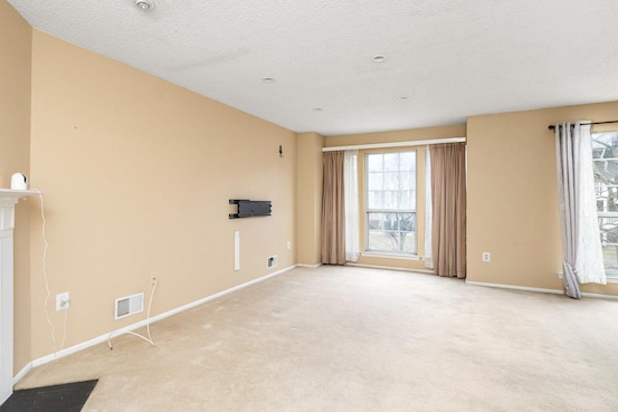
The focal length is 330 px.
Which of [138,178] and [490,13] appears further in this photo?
[138,178]

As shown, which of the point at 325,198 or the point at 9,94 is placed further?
the point at 325,198

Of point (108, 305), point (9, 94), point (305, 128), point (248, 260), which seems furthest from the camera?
point (305, 128)

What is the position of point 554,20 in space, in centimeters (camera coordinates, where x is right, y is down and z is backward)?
(169, -128, -226)

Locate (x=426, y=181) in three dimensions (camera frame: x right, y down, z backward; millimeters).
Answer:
(1943, -413, -5467)

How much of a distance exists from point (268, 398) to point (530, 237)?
4.21 meters

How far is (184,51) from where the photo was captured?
8.68 feet

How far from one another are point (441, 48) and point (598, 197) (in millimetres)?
3362

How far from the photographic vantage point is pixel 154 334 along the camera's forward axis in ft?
9.54

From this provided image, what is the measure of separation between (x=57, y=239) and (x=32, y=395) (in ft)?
3.41

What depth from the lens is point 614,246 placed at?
4.31 metres

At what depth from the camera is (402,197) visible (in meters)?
5.82

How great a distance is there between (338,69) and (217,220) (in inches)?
88.0

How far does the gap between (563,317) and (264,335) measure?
3.11m

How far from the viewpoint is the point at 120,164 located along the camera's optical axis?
2.87 m

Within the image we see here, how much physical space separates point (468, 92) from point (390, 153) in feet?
7.18

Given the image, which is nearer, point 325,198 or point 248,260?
point 248,260

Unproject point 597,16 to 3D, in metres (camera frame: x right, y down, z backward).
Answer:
(1.93, -1.28, -2.22)

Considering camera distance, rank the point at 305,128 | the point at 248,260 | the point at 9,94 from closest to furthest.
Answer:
the point at 9,94 < the point at 248,260 < the point at 305,128

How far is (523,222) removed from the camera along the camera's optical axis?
460 cm

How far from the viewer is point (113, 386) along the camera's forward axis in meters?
2.10

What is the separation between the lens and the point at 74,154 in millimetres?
2523

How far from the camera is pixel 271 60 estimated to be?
2.86 metres
